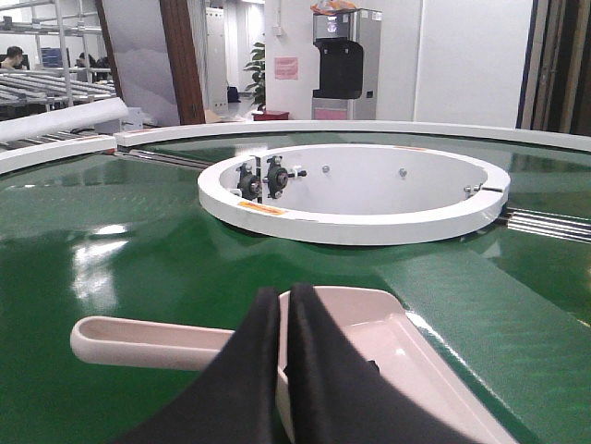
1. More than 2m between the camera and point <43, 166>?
nope
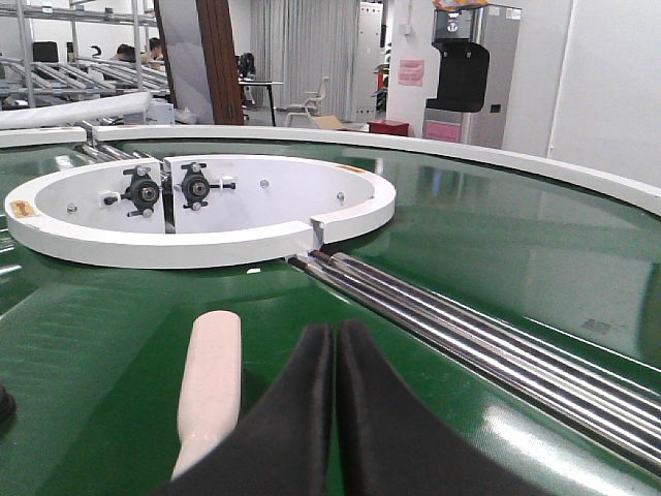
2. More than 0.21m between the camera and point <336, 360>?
nope
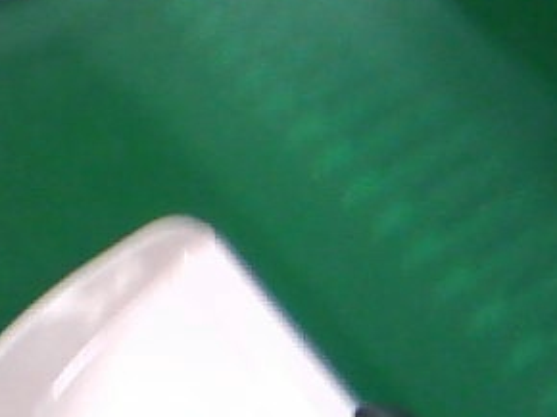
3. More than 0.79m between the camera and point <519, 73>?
nope
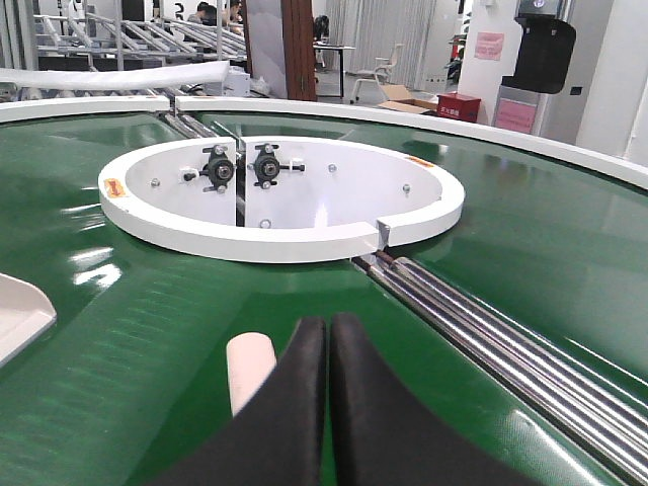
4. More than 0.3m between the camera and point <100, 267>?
yep
